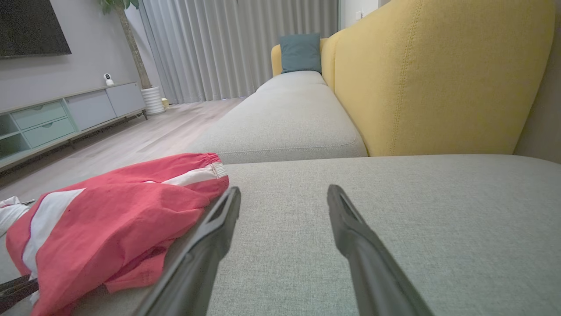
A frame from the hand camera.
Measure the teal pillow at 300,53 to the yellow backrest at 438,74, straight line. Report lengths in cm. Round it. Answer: 233 centimeters
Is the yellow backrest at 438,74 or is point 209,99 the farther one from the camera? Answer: Point 209,99
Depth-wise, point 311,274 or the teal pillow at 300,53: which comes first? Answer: Point 311,274
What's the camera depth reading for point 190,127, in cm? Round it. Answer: 224 centimeters
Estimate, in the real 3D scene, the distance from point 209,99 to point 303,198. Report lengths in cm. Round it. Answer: 387 centimeters
